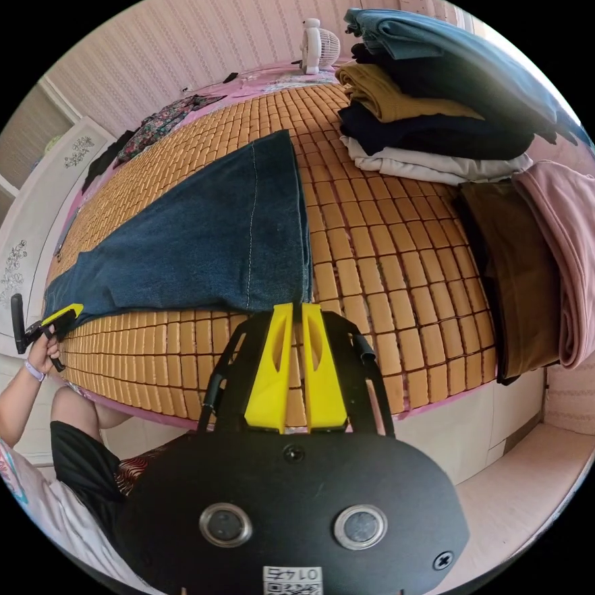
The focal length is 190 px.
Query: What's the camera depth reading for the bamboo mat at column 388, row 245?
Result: 185 mm
